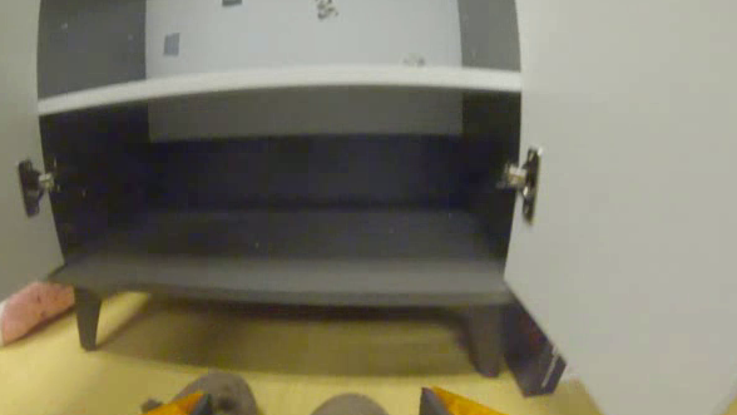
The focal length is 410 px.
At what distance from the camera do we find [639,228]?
180mm

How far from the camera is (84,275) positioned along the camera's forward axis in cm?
31.8

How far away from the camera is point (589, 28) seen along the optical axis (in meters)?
0.202

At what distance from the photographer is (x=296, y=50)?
0.558 metres

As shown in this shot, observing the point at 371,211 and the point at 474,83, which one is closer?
the point at 474,83

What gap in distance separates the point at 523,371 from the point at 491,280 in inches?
4.61

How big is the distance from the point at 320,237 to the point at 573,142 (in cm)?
30.1

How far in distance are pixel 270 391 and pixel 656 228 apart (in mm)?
353

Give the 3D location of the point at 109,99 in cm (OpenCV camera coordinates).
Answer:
(-23.5, -12.0, 30.5)

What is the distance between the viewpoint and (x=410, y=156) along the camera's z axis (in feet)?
2.012

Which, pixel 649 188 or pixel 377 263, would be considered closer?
pixel 649 188

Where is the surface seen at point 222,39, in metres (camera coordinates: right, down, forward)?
(-0.217, -0.303, 0.549)

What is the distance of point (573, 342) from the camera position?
233 millimetres

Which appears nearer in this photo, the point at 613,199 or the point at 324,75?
the point at 613,199

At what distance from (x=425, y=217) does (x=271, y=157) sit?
10.16 inches

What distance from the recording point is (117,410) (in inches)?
10.97

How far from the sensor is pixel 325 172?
61.6cm

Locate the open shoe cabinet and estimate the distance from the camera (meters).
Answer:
(283, 268), 0.370 meters
